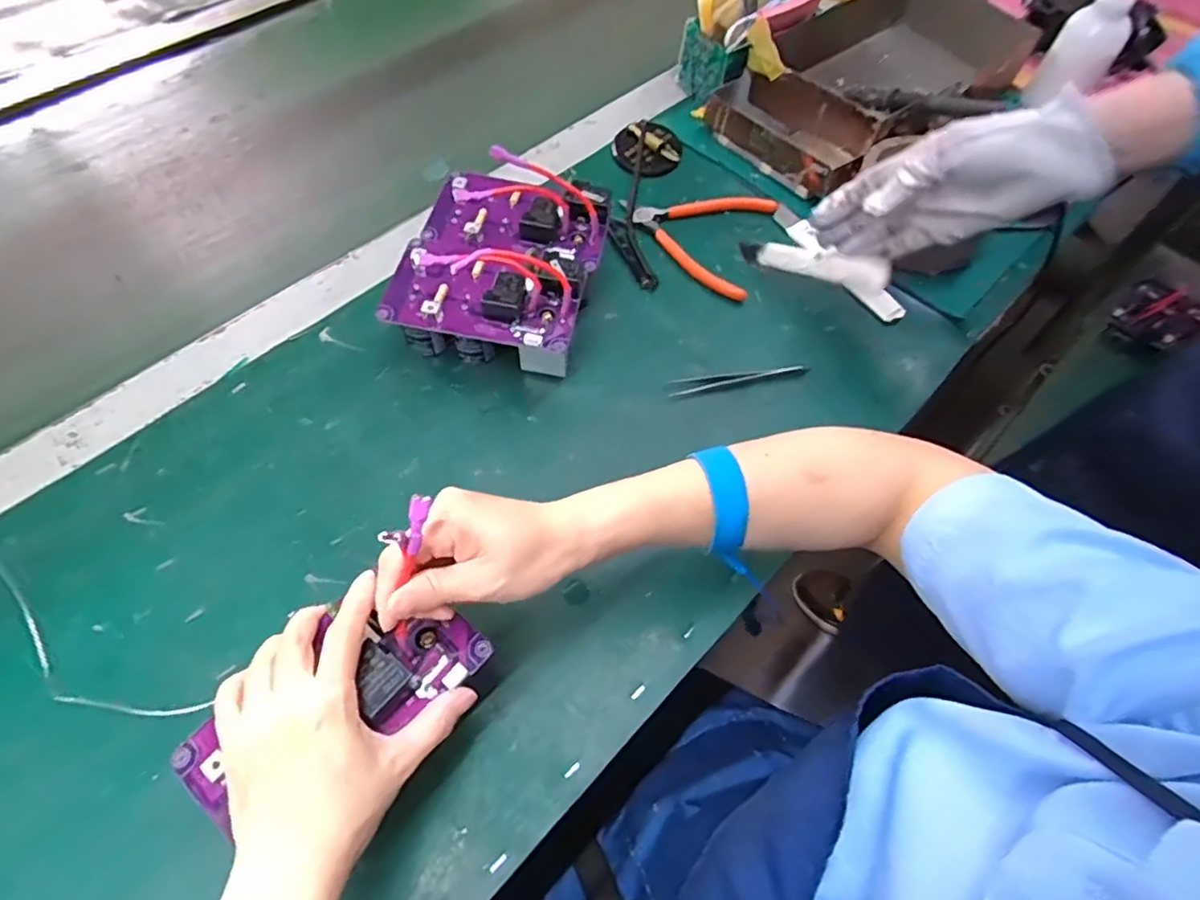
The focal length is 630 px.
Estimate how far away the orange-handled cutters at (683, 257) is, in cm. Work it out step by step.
Opposite edges: (634, 211), (777, 211)
Actual size across the view ≈ 13.1 cm
Size in the image = 777 - 634 = 143 px
Distance = focal length * actual size / size in the image = 630 * 13.1 / 143 = 57.7 cm
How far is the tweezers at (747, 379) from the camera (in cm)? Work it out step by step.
Opposite edges: (670, 391), (809, 367)
Actual size across the view ≈ 11.2 cm
Size in the image = sqrt((809 - 670)^2 + (391 - 367)^2) = 141 px
Distance = focal length * actual size / size in the image = 630 * 11.2 / 141 = 50.0 cm
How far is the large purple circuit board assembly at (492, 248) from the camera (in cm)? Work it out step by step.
Opposite edges: (520, 156), (430, 357)
Actual size across the view ≈ 17.0 cm
Size in the image = sqrt((520 - 430)^2 + (357 - 156)^2) = 220 px
Distance = focal length * actual size / size in the image = 630 * 17.0 / 220 = 48.7 cm
